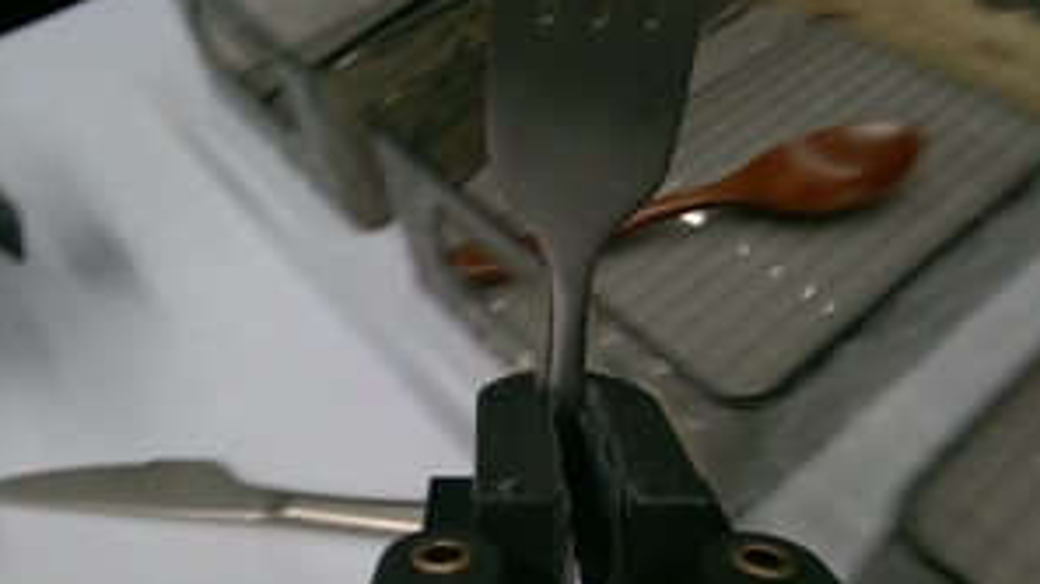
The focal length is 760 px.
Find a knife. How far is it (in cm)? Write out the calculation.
Location: (187, 491)
Opposite edges: (188, 519), (191, 463)
Apparent size = √((191 − 188)² + (519 − 463)²) = 56 px
Physical size ≈ 1.9 cm
Depth = focal length × physical size ÷ apparent size = 760 × 1.9 ÷ 56 = 25.8 cm
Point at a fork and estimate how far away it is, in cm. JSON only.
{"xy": [593, 26], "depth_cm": 7.9}
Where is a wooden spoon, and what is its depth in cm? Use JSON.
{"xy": [835, 169], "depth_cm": 27.7}
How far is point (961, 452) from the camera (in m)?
0.23
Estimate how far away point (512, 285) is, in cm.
23.9
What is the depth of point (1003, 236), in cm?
20.7
